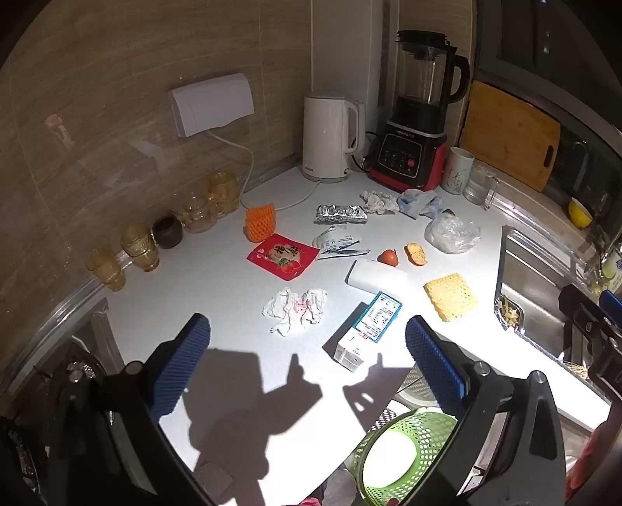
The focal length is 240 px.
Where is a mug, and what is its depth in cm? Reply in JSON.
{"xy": [458, 166], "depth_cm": 57.9}
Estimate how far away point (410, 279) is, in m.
0.428
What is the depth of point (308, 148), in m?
0.636
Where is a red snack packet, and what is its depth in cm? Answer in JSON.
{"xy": [283, 257], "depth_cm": 46.2}
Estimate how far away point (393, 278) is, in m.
0.407
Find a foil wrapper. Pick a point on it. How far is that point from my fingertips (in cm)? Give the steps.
Where the fingertips would meet: at (306, 316), depth ≈ 13.1 cm
Foil wrapper: at (327, 215), depth ≈ 55.5 cm
Ahead = object depth - fingertip depth = 55.5 - 13.1 = 42.4 cm
Right of the fingertips ≈ 4.8 cm
Down from the fingertips ≈ -12.5 cm
Total distance = sqrt(ahead^2 + right^2 + down^2) = sqrt(42.4^2 + 4.8^2 + (-12.5)^2) = 44.5 cm
